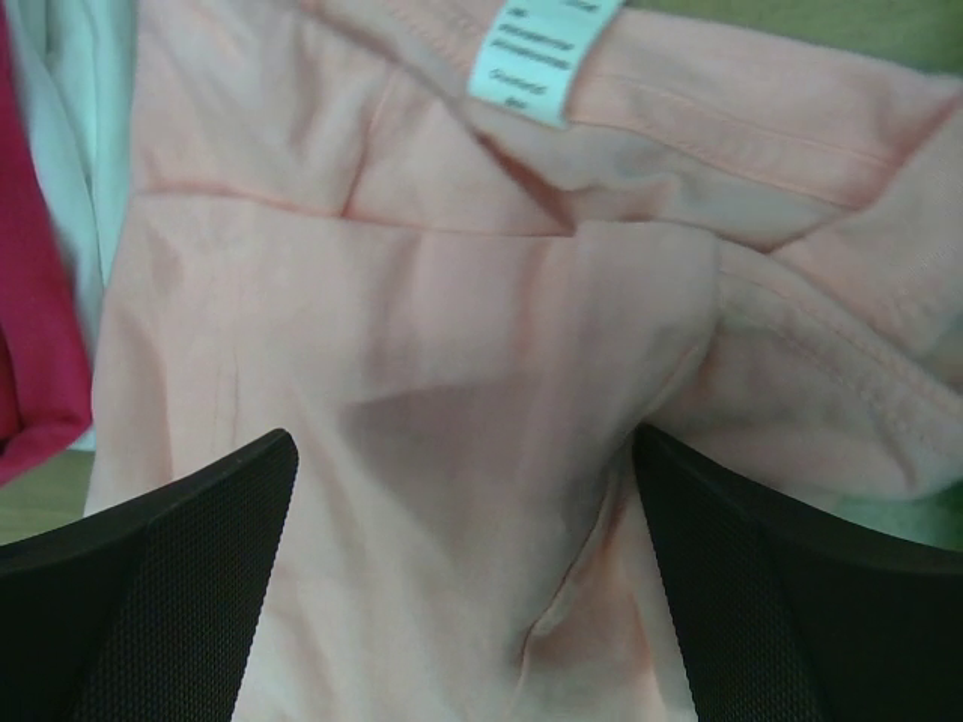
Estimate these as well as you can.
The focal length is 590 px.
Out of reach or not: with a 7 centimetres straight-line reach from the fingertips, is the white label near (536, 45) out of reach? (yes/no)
Yes.

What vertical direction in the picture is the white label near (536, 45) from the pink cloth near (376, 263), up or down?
Up.

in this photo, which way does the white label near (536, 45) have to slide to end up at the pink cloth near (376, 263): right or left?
Left.

